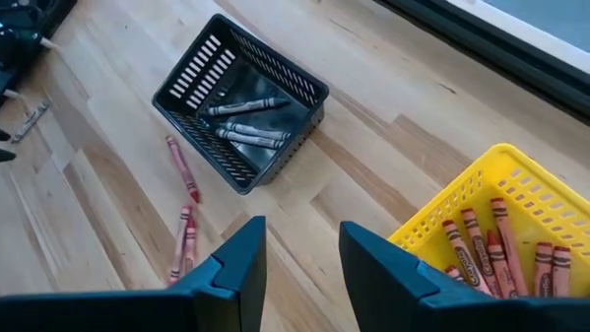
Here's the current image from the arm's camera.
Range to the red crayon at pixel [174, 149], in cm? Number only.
37.3
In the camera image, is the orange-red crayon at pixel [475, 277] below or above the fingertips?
below
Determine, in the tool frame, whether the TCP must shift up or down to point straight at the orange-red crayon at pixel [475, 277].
down
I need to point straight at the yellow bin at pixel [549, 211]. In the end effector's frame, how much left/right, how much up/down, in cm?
right 16.2 / down 3.6
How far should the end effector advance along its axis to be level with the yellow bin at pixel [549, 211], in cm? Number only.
8.8
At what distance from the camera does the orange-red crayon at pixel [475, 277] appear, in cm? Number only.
22.7
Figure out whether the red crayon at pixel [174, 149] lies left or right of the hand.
left
